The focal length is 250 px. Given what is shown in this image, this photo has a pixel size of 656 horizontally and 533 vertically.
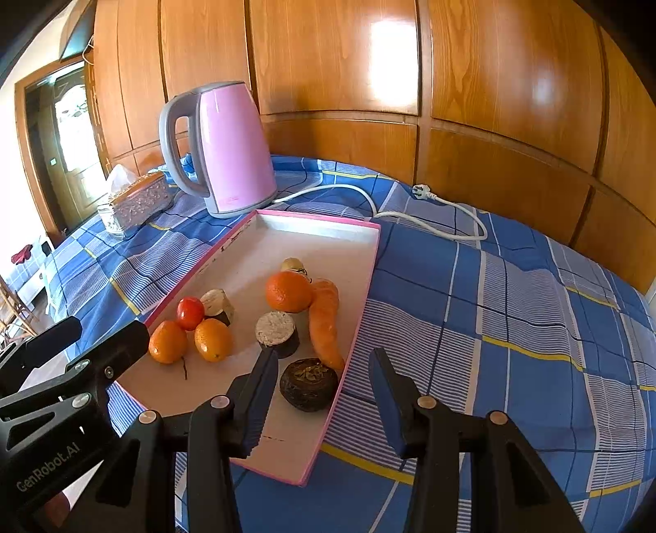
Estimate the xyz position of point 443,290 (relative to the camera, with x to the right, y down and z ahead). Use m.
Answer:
(0.142, 0.005, 0.270)

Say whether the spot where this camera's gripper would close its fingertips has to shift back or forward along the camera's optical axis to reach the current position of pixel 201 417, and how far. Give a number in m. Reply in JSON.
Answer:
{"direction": "back", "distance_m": 0.064}

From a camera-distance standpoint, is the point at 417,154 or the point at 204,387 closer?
the point at 204,387

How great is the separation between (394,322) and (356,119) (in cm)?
41.5

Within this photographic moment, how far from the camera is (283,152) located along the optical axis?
53.8 centimetres

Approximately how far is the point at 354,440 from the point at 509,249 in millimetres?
369

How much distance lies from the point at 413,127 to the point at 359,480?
0.522 m

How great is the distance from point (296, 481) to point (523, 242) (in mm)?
459

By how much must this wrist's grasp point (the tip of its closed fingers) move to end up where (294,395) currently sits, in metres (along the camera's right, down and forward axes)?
(-0.020, 0.039, 0.034)

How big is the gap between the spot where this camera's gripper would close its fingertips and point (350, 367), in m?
0.083

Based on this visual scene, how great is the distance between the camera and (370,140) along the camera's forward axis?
0.440m

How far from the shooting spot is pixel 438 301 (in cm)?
25.8

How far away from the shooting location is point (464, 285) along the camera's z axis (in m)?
0.275

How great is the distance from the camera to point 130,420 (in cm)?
15.5

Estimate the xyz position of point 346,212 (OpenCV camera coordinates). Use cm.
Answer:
(3.5, -10.9, 36.1)

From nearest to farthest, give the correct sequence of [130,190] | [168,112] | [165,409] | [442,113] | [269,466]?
[269,466]
[165,409]
[168,112]
[442,113]
[130,190]

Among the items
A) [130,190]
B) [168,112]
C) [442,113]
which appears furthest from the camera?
[130,190]

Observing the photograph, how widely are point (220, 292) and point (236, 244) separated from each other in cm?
11.2

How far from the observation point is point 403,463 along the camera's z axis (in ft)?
0.456

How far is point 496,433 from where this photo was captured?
0.055 meters

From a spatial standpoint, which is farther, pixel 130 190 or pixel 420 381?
pixel 130 190

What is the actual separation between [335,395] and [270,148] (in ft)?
1.911

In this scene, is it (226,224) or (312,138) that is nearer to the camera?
(226,224)

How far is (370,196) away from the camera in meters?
0.450

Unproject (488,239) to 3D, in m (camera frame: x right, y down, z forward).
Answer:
(0.273, -0.077, 0.344)

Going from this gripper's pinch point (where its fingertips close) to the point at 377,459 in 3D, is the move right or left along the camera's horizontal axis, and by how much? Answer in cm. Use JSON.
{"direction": "right", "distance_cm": 3.8}

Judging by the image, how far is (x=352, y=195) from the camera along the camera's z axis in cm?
44.9
